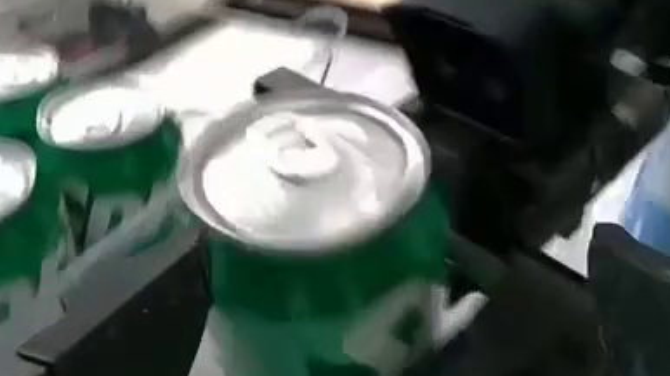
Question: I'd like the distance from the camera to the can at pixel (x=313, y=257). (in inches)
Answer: 4.7 in

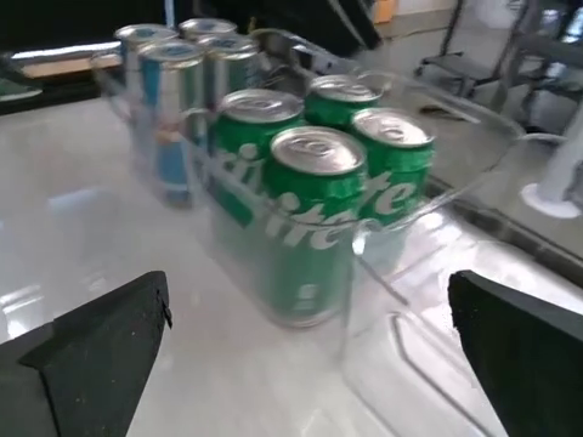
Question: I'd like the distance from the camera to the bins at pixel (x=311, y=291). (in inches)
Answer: 10.6 in

